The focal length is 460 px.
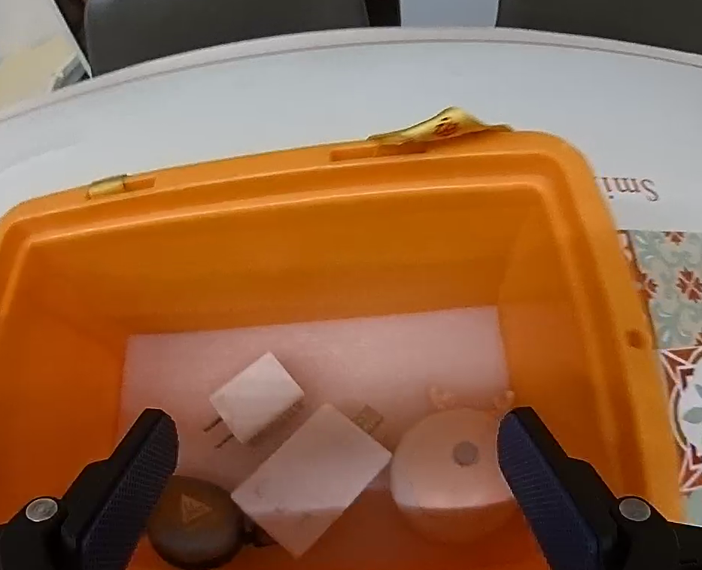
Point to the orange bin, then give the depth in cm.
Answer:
(299, 238), 21.7 cm

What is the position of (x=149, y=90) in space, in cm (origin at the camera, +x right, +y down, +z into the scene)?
(-24.0, -23.5, 48.6)

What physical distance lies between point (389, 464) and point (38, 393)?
20.0cm

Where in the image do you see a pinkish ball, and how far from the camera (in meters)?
[450,474], 0.210 meters

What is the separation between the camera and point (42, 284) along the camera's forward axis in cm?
21.7

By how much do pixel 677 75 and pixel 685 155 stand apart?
15.7 cm

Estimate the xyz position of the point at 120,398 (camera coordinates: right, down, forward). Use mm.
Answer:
(-159, 78, 285)

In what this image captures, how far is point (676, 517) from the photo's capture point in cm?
10.3

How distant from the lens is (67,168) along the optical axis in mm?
436

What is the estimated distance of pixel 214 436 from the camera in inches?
10.19

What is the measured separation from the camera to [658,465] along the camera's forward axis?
113 mm

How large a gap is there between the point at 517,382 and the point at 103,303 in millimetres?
251

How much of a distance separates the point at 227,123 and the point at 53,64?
1.173 metres

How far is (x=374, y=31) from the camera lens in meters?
0.485

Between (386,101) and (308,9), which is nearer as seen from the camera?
(386,101)

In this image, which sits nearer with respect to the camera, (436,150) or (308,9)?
(436,150)

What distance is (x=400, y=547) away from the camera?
22.4 cm

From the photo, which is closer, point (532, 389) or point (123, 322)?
point (532, 389)

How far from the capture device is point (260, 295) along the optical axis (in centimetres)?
26.0
